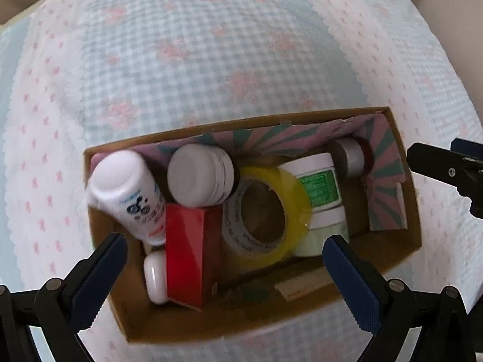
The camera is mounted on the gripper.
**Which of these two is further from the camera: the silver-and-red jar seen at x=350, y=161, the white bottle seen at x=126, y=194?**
The silver-and-red jar, by depth.

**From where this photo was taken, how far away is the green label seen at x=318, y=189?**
It's 21.7cm away.

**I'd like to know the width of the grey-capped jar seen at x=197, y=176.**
6.0cm or so.

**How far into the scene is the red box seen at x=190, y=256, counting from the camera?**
It's roughly 20.1cm from the lens.

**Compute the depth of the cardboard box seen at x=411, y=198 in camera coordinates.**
I'd say 19.5cm.

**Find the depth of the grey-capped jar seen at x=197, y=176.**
The camera is 18.9cm from the grey-capped jar seen at x=197, y=176.

